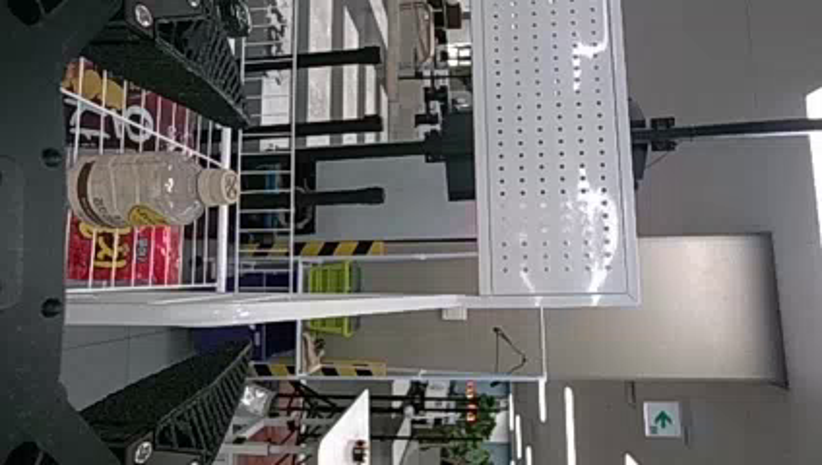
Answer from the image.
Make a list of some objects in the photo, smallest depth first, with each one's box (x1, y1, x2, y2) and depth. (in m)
- clear plastic bottle: [68, 153, 238, 229]; 0.331 m
- white perforated metal panel: [473, 0, 638, 306]; 0.523 m
- red package: [68, 217, 182, 287]; 0.540 m
- green plastic crate: [308, 262, 361, 337]; 1.920 m
- green exit sign: [644, 401, 682, 438]; 2.807 m

